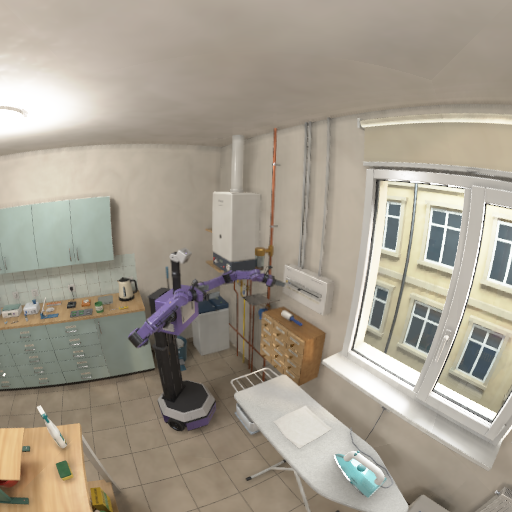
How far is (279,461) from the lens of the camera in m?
1.626

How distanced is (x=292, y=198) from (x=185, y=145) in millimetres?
1543

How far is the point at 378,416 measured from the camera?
1.349 metres

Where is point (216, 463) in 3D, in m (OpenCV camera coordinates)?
(-0.313, 1.644, 1.584)

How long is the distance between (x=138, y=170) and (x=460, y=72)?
2.780 meters

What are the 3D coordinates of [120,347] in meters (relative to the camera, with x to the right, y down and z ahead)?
(-1.401, 0.946, 2.322)

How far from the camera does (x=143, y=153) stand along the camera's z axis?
2462 millimetres

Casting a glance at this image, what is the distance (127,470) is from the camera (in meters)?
1.365

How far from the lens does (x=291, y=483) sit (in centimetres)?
141.3

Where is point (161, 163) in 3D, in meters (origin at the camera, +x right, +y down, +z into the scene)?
(-1.035, -1.013, 2.596)

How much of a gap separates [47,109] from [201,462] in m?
2.620

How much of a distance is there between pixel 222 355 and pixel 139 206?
2026 millimetres

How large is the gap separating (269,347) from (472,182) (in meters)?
1.800

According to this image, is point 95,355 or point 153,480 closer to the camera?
point 153,480

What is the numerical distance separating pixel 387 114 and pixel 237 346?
9.238ft

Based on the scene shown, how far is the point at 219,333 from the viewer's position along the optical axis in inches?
120.92

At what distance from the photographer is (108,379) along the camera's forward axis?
2368 mm

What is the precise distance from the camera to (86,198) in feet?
6.899

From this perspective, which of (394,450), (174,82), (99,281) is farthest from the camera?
(99,281)

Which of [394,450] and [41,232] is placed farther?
[41,232]

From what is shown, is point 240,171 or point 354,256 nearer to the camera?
point 354,256

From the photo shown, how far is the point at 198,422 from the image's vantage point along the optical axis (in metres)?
1.875

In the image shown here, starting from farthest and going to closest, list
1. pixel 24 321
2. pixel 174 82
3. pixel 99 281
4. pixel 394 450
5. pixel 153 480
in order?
pixel 99 281
pixel 24 321
pixel 153 480
pixel 394 450
pixel 174 82
